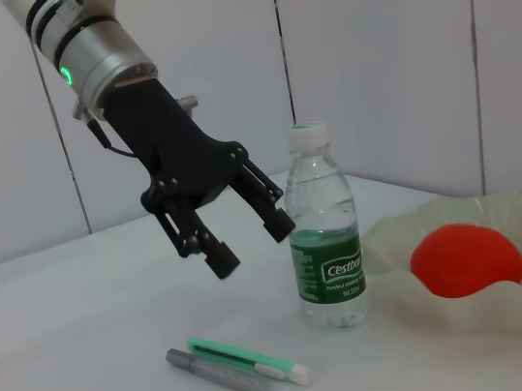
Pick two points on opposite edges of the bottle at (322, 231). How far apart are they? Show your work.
Physical size ≈ 17.7 cm
Edges: (308, 124), (336, 327)
Size in pixels = √((336 − 308)² + (327 − 124)²) = 205 px
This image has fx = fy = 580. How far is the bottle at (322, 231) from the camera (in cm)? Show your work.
Distance = focal length × physical size / size in pixels = 580 × 17.7 / 205 = 50.1 cm
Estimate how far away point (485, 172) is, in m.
0.719
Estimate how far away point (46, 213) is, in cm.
93.5
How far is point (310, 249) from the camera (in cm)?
48.3
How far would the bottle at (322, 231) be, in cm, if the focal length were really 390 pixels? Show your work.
Distance = focal length × physical size / size in pixels = 390 × 17.7 / 205 = 33.7 cm
